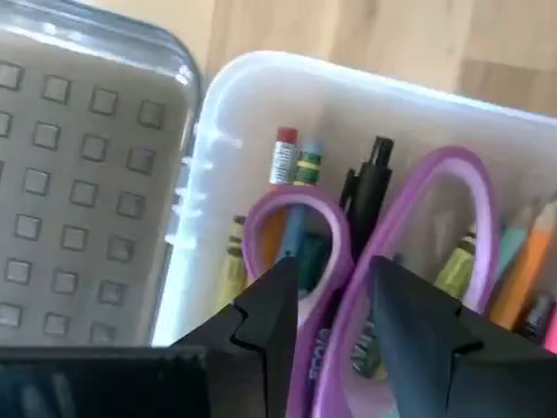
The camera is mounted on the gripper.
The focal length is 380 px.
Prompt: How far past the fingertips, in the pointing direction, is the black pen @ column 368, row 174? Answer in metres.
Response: around 0.022 m

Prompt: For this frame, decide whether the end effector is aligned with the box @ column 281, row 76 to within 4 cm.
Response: no

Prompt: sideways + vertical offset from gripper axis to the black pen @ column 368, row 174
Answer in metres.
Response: 0.010 m to the right; 0.025 m up

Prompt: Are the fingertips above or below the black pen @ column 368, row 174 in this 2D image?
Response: below

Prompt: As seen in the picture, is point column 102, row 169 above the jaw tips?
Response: yes

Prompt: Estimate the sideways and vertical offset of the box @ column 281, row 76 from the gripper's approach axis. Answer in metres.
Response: 0.019 m to the left; 0.055 m up

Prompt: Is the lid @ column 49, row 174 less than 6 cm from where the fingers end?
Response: no

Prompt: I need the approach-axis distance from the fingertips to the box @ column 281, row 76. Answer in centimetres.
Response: around 4.6 cm

